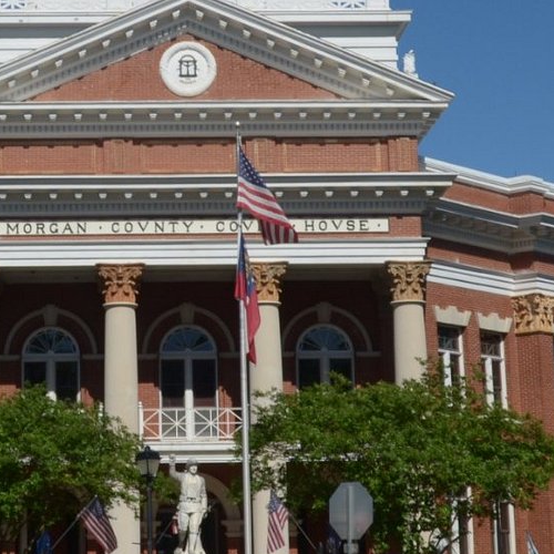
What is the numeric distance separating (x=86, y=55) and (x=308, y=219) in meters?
7.32

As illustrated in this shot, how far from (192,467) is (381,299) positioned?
44.4 feet

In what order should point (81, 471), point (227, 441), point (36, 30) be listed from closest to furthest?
1. point (81, 471)
2. point (227, 441)
3. point (36, 30)

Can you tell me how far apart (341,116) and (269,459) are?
10740 millimetres

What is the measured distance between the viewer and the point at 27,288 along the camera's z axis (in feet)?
150

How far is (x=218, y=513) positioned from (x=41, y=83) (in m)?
12.6

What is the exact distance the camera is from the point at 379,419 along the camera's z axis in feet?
120

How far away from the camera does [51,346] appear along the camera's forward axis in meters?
46.1

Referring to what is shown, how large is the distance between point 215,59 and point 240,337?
12292mm

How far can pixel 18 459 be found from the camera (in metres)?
35.3

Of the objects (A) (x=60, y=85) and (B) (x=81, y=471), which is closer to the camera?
(B) (x=81, y=471)

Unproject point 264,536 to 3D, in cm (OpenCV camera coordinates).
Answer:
(-33, 630, 4179)

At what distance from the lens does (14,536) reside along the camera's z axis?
3723 centimetres

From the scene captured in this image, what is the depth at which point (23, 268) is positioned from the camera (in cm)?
4329

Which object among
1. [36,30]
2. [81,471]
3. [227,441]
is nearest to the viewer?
[81,471]

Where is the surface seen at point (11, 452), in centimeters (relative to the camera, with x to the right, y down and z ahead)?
(-549, 364, 3499)

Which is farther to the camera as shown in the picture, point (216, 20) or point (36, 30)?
point (36, 30)

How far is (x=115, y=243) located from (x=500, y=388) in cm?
1320

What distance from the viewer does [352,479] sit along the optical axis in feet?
118

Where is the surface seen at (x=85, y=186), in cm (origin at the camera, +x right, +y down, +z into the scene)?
(-488, -230, 4295)

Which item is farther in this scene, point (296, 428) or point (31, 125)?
point (31, 125)

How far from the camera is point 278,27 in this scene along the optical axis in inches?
1744

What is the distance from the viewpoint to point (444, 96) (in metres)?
44.5
